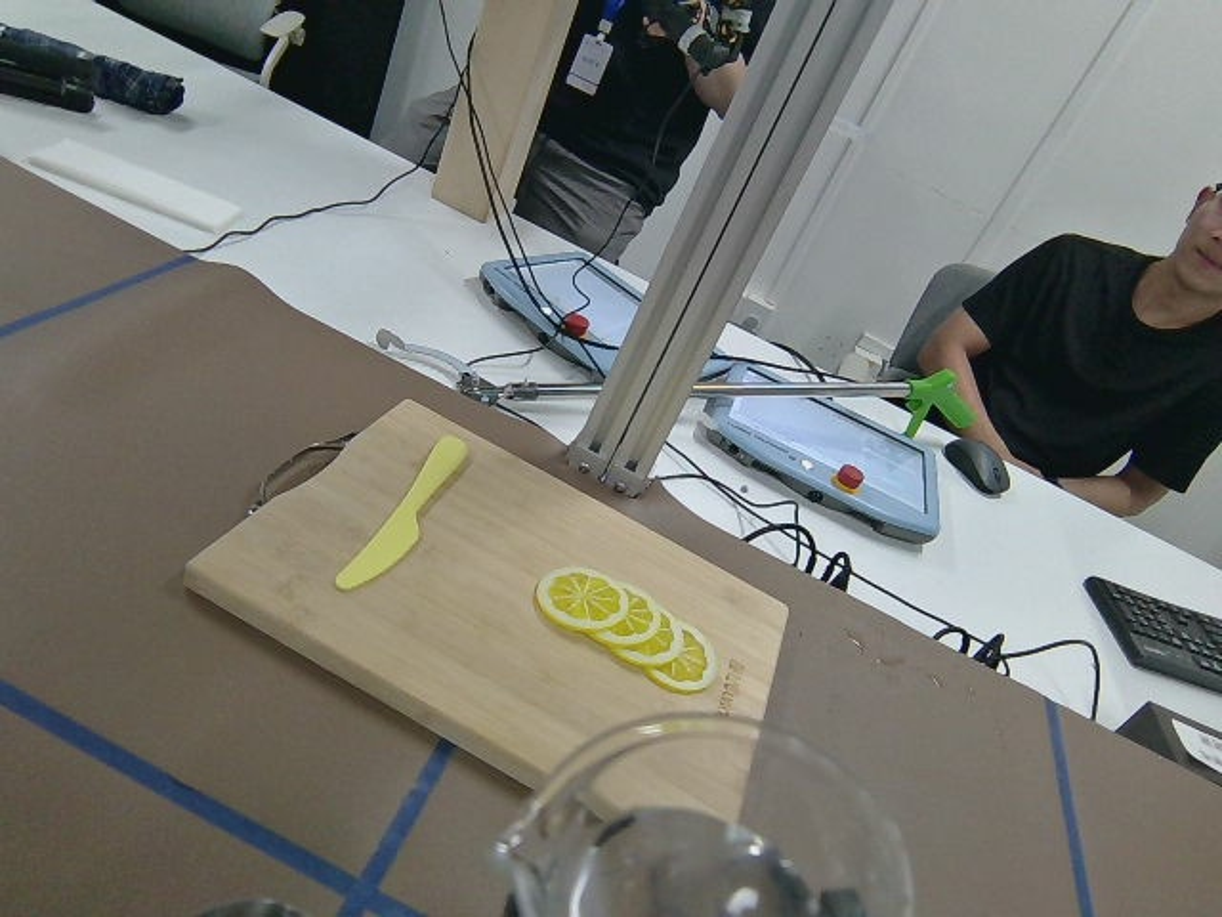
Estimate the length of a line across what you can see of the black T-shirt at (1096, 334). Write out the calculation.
Actual span ≈ 41.4 cm
Edges: (1081, 475), (1107, 245)
Span in the image = √((1107 − 1081)² + (475 − 245)²) = 231 px
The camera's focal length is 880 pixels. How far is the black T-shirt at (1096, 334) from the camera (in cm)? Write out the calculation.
Distance from the camera = focal length × actual span ÷ span in the image = 880 × 41.4 ÷ 231 = 157.7 cm
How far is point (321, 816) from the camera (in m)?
0.415
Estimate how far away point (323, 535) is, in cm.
53.0
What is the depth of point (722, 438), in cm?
103.3
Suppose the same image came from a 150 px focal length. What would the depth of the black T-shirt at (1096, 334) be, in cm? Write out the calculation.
Distance from the camera = focal length × actual span ÷ span in the image = 150 × 41.4 ÷ 231 = 26.9 cm
